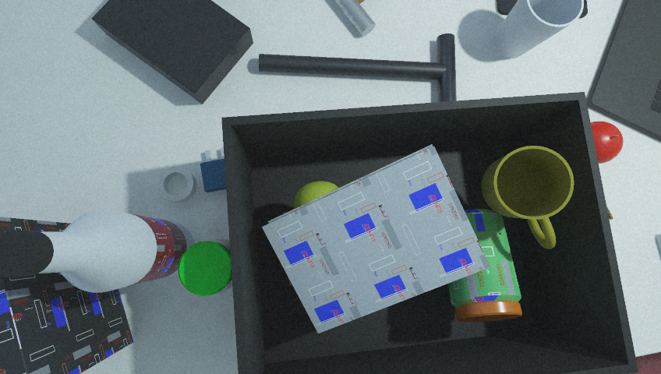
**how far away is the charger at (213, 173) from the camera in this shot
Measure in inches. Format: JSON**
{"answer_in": 22.0}

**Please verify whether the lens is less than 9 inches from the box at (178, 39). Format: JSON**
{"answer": false}

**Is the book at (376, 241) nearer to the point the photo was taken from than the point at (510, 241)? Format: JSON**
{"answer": true}

